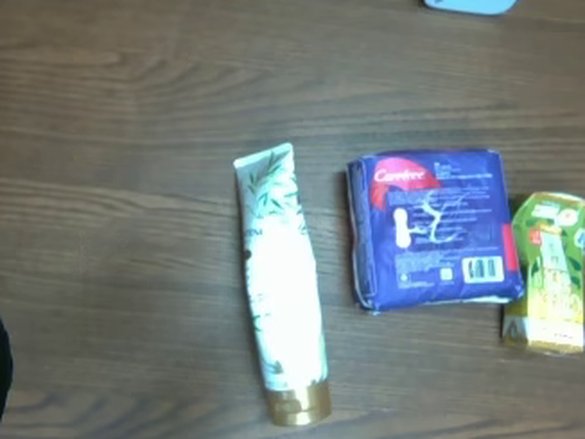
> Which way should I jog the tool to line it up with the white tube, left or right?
left
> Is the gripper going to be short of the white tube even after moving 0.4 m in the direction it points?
nope
